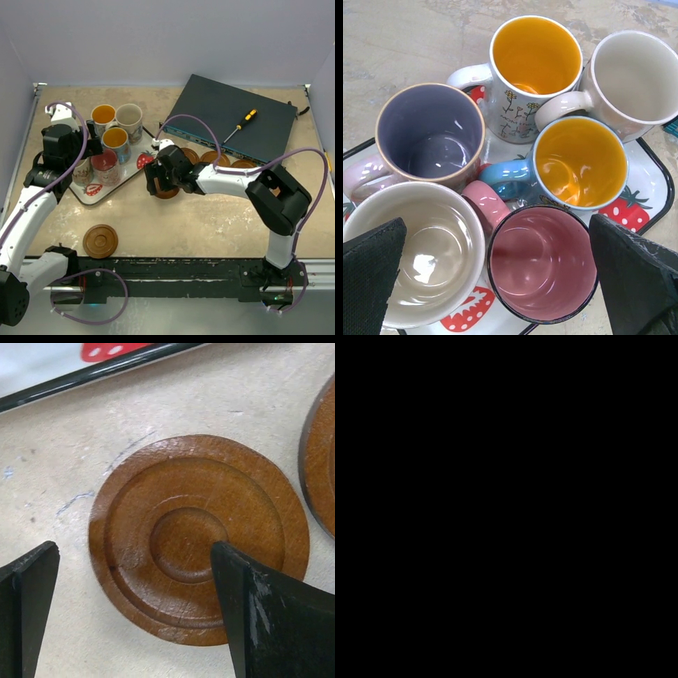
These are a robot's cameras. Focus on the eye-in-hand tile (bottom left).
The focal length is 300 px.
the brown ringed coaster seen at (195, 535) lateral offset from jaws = 3cm right
